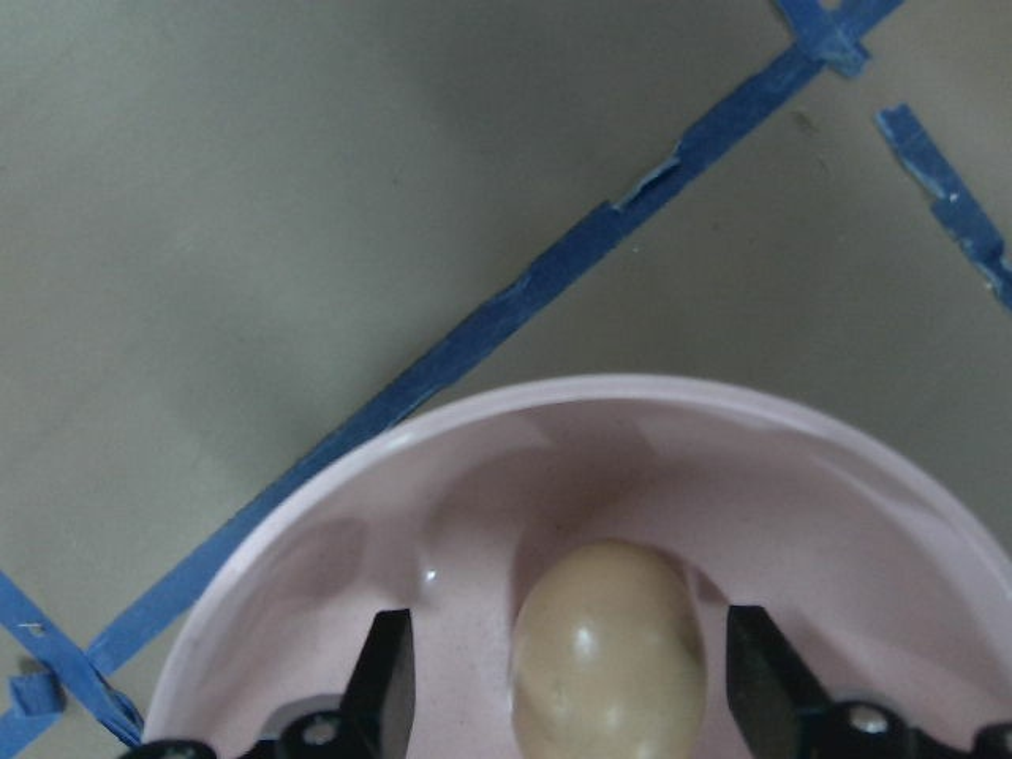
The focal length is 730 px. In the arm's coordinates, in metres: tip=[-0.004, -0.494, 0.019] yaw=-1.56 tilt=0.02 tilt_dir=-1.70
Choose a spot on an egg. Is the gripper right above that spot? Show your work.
Egg: at (606, 663)
Going straight down, the gripper lands at: (567, 644)
Gap right in the image ≈ 0.005 m
Gap up in the image ≈ 0.005 m (measured parallel to the ground, though from here the point appears below the landing spot)
Image right, in the arm's axes = (cos(yaw), sin(yaw)) = (cos(-1.56), sin(-1.56)) = (0.011, -1.000)
Image up, in the arm's axes = (-sin(yaw), cos(yaw)) = (1.000, 0.011)
Move = gap right · image right + gap up · image up = 0.005 · (0.011, -1.000) + 0.005 · (1.000, 0.011) = (0.005, -0.005) m
Goal = tip + move = (-0.004, -0.494) + (0.005, -0.005) = (0.001, -0.499) m
Length of the move = √(0.005² + (-0.005)²) = 0.007 m
Lined up (within 0.02 m)? 0.007 < 0.02, so yes
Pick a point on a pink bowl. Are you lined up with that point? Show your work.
Pink bowl: at (792, 514)
Going straight down, the gripper lands at: (567, 644)
Gap right in the image ≈ 0.045 m
Gap up in the image ≈ 0.032 m
Image right, in the arm's axes = (cos(yaw), sin(yaw)) = (cos(-1.56), sin(-1.56)) = (0.011, -1.000)
Image up, in the arm's axes = (-sin(yaw), cos(yaw)) = (1.000, 0.011)
Move = gap right · image right + gap up · image up = 0.045 · (0.011, -1.000) + 0.032 · (1.000, 0.011) = (0.032, -0.045) m
Goal = tip + move = (-0.004, -0.494) + (0.032, -0.045) = (0.028, -0.539) m
Length of the move = √(0.032² + (-0.045)²) = 0.055 m
Lined up (within 0.02 m)? 0.055 ≥ 0.02, so no
